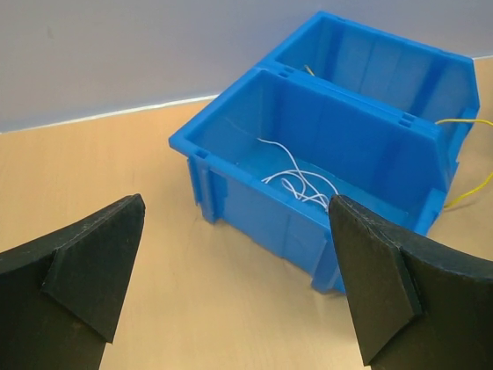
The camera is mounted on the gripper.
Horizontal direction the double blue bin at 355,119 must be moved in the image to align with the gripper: left.
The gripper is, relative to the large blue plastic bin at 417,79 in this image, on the left.
